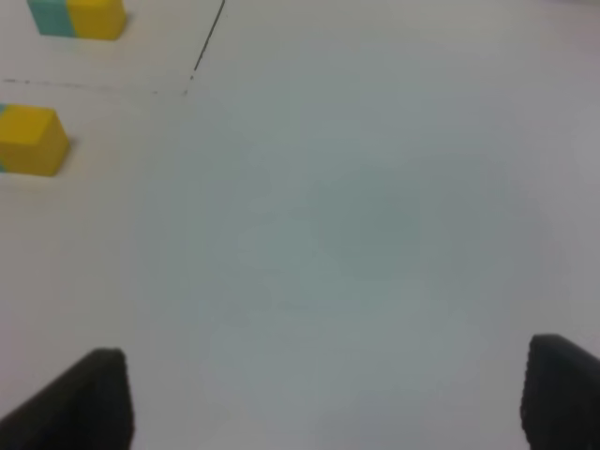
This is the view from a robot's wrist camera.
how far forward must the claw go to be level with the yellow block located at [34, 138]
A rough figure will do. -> 33 cm
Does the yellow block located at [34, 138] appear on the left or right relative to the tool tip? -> left
